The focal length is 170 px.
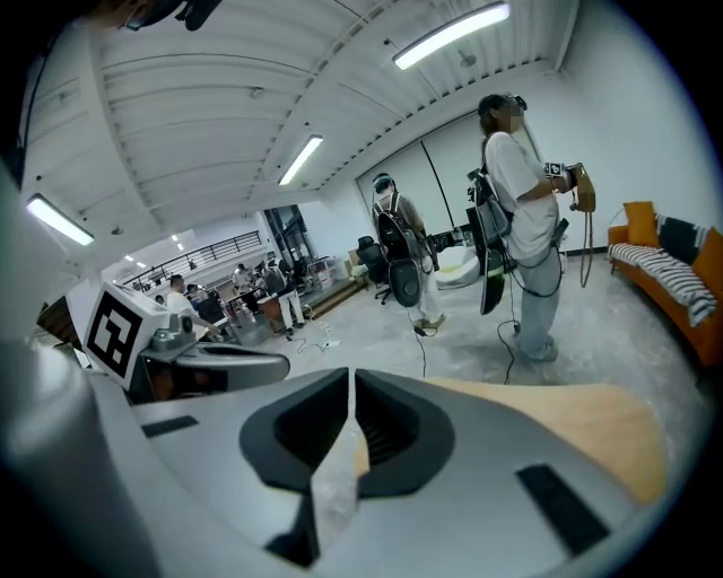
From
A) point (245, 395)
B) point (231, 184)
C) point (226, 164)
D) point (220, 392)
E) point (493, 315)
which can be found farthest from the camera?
point (231, 184)

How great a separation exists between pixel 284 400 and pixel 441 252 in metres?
3.406

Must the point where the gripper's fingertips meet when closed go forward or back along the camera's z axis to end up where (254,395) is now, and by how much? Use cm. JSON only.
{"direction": "back", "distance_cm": 3.9}

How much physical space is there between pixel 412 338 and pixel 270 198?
3922mm

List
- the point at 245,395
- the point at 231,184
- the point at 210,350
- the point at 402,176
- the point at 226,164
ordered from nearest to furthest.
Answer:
the point at 245,395 < the point at 210,350 < the point at 226,164 < the point at 231,184 < the point at 402,176

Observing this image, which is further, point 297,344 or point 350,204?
point 350,204

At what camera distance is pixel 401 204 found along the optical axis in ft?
4.611

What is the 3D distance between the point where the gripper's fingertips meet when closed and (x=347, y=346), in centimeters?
203.5

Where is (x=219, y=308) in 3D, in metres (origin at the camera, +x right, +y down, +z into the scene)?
(-2.728, 0.379, 3.010)

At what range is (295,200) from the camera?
3777 millimetres

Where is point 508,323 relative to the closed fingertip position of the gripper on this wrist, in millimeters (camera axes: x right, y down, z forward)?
(1440, 249, 1114)

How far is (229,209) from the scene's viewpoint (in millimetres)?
2827

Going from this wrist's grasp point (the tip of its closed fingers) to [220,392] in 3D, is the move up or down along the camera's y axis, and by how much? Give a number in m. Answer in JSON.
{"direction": "down", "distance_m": 0.040}

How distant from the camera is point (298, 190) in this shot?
3774 mm

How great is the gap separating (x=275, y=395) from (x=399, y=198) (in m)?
1.680

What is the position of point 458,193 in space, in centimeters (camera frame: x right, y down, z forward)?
(188.7, -172.4, 250.8)

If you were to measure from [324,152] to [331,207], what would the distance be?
5.431 feet

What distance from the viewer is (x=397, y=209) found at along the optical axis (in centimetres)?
140.8

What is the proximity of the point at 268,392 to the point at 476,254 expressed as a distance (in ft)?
10.112

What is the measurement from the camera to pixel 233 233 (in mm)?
6961

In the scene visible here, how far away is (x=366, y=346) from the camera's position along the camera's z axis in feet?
6.171

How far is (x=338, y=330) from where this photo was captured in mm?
2552

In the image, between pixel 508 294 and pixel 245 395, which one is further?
pixel 508 294

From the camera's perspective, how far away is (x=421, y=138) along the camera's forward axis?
95.11 inches

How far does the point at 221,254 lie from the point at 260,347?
20.916 ft

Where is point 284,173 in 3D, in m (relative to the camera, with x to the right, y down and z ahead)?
(-1.077, -1.871, 2.305)
